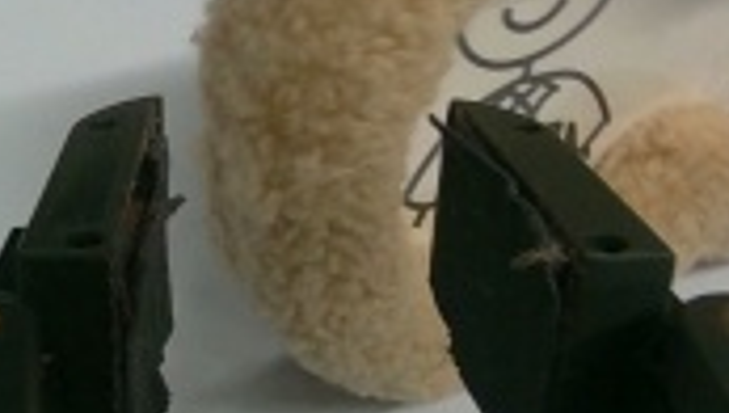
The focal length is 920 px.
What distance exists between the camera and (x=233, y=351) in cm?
18.1

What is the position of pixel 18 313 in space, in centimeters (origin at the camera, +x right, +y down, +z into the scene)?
(-2.8, 0.9, 7.0)

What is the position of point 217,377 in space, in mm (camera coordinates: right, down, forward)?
(-29, 33, 177)

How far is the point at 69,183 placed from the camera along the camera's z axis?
8.5cm

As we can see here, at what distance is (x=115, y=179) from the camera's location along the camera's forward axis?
0.281 feet

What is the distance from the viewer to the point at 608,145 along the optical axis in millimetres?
181

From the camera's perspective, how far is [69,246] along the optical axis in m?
0.076

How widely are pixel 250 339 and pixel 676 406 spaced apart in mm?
121

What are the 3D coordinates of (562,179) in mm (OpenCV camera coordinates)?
(18, -3, 89)

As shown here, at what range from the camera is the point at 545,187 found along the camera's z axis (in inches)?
3.43

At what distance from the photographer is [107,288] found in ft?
0.245

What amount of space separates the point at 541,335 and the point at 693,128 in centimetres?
11.9

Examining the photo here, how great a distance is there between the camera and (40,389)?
6.4cm

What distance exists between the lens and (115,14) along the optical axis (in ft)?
0.759
